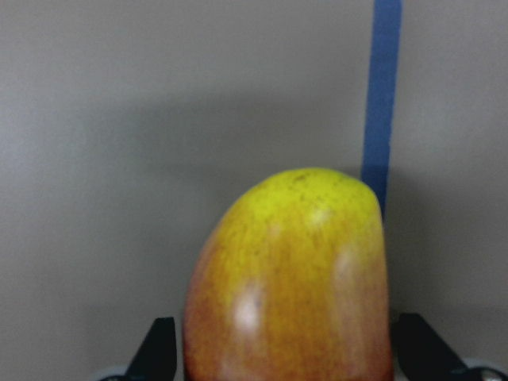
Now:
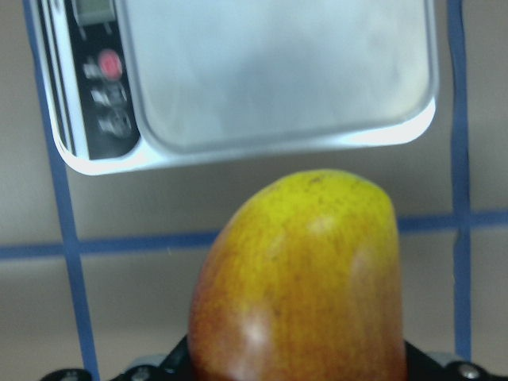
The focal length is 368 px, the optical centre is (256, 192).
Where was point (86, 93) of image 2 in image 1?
out of view
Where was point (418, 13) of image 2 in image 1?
out of view
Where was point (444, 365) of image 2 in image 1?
on the gripper
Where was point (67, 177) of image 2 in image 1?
out of view
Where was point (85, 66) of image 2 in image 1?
out of view
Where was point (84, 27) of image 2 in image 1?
out of view
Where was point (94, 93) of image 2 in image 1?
out of view
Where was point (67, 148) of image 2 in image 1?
out of view
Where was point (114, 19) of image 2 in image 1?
out of view
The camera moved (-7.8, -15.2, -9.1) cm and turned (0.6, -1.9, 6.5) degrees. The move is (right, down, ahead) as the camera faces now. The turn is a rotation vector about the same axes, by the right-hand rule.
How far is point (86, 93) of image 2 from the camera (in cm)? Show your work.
In image 1: out of view, so can't triangulate
Depth: about 19.9 cm
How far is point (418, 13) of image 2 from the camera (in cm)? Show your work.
In image 1: out of view, so can't triangulate
Depth: about 16.8 cm
